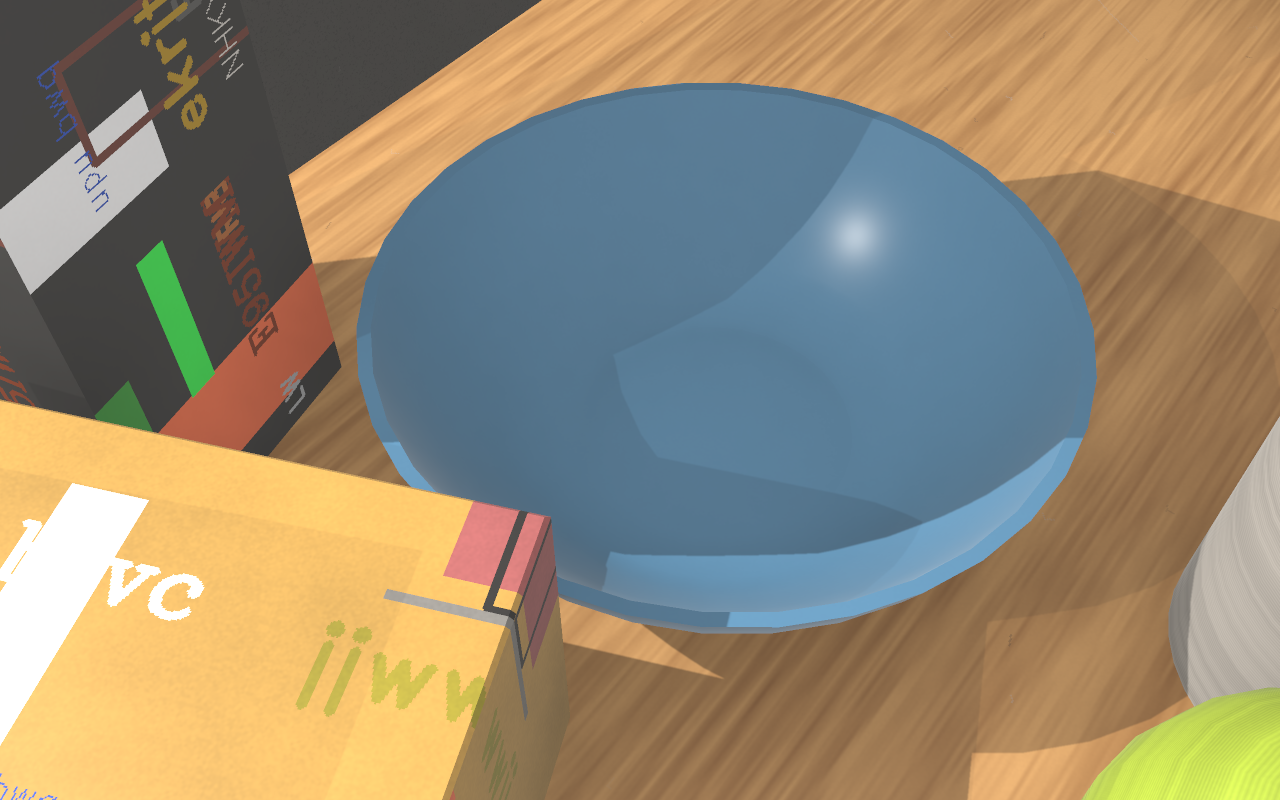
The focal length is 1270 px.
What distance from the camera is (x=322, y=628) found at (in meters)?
0.19

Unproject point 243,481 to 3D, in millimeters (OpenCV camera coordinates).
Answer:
(-64, 13, 206)

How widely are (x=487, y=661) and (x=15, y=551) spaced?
0.254 feet

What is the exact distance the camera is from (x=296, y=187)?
363 mm

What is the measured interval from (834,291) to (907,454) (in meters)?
0.05

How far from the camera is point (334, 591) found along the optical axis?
7.61 inches

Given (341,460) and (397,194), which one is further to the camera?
(397,194)

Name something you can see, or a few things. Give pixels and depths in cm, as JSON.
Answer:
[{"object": "bowl", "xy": [731, 352], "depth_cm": 31.7}]

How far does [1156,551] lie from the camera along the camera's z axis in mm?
285

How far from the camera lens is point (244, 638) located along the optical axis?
0.19m

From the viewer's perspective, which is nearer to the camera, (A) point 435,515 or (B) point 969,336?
(A) point 435,515

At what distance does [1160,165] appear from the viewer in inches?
14.52

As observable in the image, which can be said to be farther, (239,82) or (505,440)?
(505,440)

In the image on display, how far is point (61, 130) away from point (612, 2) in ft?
0.81

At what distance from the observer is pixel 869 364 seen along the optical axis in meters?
0.31

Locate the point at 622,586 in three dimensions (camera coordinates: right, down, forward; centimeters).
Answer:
(-0.4, 3.8, 26.0)

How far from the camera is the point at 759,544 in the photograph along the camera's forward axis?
0.922 feet

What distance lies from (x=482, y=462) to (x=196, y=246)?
0.245ft
